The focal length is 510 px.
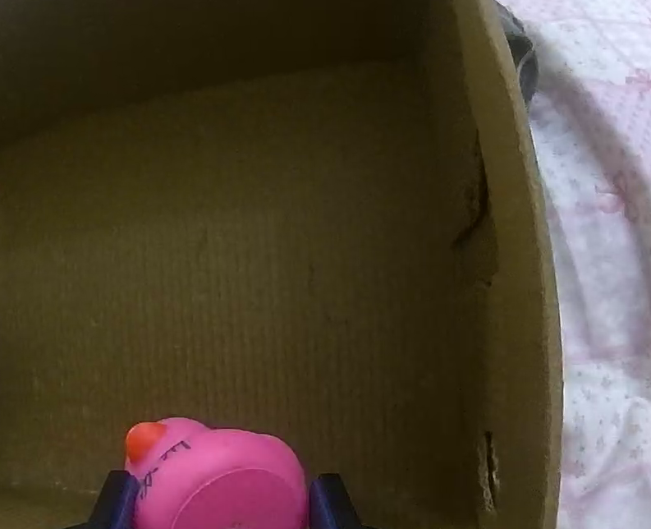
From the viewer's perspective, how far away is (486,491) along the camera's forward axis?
131 millimetres

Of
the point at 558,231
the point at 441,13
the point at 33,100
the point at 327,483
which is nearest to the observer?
the point at 327,483

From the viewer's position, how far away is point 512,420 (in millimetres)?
105

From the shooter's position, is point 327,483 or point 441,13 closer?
point 327,483

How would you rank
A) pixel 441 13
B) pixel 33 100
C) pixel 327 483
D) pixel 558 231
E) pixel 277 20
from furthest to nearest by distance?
pixel 558 231, pixel 33 100, pixel 277 20, pixel 441 13, pixel 327 483

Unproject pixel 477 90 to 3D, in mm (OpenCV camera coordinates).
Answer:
(35, -40, 107)

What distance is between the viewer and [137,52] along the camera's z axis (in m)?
0.169

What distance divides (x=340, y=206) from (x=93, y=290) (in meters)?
0.109

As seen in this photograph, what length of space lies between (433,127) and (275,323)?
96 mm

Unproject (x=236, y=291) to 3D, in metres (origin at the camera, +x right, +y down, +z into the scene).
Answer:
(-0.034, 0.010, 0.191)

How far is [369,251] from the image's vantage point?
18.7cm

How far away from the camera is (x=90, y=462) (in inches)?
7.22

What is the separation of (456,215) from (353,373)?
6.7 cm

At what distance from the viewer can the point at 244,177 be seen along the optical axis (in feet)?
0.650

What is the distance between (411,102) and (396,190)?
37mm

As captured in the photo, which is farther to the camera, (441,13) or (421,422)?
(421,422)

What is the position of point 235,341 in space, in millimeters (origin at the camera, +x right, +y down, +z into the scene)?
(-34, 29, 188)

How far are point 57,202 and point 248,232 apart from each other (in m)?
0.096

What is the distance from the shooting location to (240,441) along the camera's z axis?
10.5 cm

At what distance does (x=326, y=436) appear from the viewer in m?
0.175

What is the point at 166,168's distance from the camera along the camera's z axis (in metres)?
0.204

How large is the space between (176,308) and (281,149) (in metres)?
0.076

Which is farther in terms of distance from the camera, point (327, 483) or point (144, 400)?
point (144, 400)
